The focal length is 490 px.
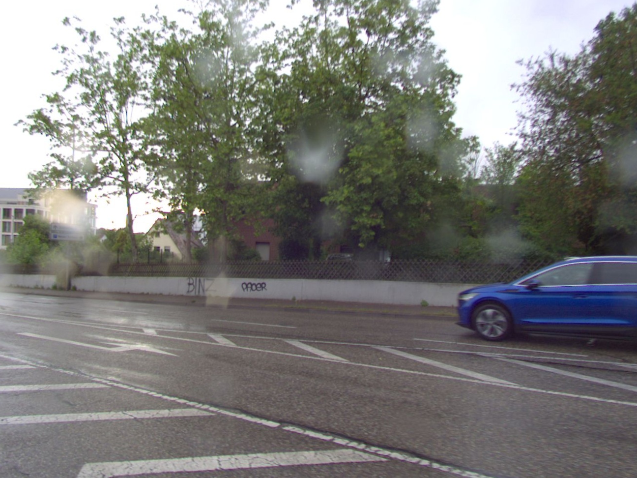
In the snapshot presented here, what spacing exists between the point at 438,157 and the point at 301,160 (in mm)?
5152

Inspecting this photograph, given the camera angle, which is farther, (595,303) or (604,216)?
(604,216)

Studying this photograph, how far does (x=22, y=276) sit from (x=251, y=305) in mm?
24905

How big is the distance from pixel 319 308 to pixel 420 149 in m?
7.17

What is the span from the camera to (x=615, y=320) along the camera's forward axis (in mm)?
8827

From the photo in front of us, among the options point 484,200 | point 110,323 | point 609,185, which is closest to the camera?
point 110,323

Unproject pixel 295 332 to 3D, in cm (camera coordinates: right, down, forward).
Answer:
(-53, 206, 1103)

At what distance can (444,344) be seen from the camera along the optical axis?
956cm

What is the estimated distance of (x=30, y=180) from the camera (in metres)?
26.3

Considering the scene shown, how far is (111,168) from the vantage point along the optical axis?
2561 centimetres

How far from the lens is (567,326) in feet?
30.3

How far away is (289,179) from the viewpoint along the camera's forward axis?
17.6 metres

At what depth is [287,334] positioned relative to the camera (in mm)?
10612

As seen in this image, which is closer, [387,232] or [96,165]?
[387,232]

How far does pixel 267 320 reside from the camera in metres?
13.5

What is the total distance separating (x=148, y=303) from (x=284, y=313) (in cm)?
795

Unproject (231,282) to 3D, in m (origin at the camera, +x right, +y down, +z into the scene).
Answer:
(-3.85, 1.86, 21.28)

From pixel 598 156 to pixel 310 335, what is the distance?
38.2ft

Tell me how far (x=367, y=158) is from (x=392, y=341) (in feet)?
25.0

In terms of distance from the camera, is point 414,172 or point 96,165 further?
point 96,165

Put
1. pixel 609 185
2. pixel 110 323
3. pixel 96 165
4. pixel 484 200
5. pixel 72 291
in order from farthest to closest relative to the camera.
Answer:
pixel 72 291
pixel 96 165
pixel 484 200
pixel 609 185
pixel 110 323

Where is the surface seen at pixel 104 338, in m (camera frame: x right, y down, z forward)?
(-4.48, 2.04, 9.83)

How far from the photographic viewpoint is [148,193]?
30.9 meters
